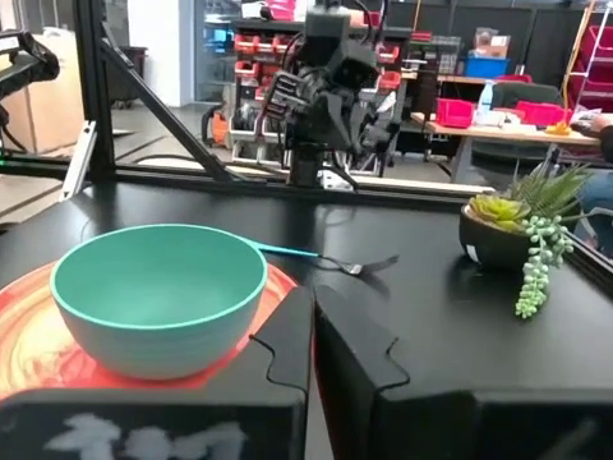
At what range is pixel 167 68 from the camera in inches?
183.23

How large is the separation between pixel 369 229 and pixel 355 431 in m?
0.53

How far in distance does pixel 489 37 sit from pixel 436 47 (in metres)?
1.79

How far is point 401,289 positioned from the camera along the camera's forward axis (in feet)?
1.45

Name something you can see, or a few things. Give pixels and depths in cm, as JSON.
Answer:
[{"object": "bowl", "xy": [158, 300], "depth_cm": 33.0}]

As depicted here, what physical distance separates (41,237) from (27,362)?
0.843ft

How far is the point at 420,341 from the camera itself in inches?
14.35

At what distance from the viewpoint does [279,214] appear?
617 mm

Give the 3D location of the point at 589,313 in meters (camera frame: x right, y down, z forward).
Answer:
(0.279, 0.083, 0.434)

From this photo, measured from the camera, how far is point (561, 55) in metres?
3.87

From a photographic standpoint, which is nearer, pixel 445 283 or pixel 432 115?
pixel 445 283

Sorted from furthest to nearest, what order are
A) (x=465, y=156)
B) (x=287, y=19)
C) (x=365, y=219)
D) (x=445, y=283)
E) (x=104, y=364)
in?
(x=465, y=156)
(x=287, y=19)
(x=365, y=219)
(x=445, y=283)
(x=104, y=364)

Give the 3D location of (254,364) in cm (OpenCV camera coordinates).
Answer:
(-0.8, 2.1, 6.3)

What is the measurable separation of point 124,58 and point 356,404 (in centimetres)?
70.6

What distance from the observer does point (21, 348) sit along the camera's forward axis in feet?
0.91

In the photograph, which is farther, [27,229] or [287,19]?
[287,19]

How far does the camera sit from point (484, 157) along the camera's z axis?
2.77 metres

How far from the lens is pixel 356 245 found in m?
0.53
